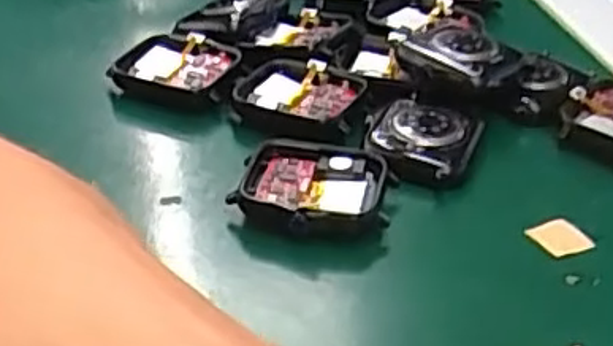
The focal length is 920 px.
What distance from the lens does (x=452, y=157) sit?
0.988 ft

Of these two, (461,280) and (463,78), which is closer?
(461,280)

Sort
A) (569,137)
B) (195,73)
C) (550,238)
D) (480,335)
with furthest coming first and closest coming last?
(195,73) > (569,137) > (550,238) > (480,335)

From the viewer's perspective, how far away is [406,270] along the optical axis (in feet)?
0.901

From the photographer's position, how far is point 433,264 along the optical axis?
27.4 centimetres

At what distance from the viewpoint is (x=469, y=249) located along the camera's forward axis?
0.907 feet

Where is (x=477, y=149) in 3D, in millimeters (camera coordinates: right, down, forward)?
(58, -8, 316)

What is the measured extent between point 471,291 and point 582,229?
4.5 centimetres

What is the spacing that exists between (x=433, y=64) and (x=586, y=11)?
0.128 meters

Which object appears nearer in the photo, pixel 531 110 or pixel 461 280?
pixel 461 280

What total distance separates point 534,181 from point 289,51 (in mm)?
105

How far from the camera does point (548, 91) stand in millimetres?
344

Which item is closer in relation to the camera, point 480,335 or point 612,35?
point 480,335

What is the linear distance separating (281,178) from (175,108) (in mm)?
70

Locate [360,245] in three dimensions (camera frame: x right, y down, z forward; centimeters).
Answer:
(1.6, 2.1, 27.5)

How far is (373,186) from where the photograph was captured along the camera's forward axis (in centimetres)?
29.3

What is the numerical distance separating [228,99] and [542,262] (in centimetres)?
12.5

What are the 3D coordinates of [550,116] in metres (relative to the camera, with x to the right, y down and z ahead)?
(0.090, -0.021, 0.340)

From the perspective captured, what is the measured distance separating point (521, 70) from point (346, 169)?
8.7 cm

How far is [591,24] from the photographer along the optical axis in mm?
417

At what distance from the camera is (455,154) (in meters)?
0.303

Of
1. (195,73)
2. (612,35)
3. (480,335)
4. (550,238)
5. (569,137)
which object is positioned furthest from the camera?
(612,35)

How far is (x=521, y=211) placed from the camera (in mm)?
291
